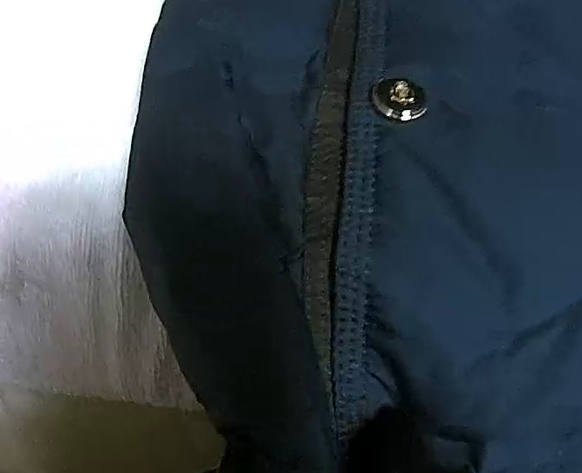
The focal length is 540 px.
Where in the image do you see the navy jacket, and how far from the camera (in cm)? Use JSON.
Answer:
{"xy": [564, 183], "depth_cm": 12.6}

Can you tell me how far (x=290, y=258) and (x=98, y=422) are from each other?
7.7 centimetres

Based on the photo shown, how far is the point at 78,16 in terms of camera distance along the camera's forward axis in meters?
0.190

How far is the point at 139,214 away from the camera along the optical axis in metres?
0.132

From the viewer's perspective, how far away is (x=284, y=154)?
13.2 cm

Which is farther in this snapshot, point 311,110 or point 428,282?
point 311,110

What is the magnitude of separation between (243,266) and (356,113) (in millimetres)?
49

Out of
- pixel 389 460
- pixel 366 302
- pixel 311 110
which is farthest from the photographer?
pixel 311 110

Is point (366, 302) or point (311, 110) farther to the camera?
point (311, 110)

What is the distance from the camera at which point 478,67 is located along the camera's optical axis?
5.61 inches

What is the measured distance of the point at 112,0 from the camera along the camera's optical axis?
195 mm

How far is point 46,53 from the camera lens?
0.178 m

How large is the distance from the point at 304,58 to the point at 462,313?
0.268ft

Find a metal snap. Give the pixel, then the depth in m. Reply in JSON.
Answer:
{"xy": [399, 102], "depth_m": 0.136}

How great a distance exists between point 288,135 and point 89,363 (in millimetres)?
82

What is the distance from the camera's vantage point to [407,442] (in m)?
0.100

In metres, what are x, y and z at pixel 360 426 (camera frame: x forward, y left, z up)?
(0.110, -0.015, -0.041)

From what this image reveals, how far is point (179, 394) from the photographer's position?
0.136 metres

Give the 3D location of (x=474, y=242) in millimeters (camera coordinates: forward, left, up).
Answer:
(120, -43, -1)
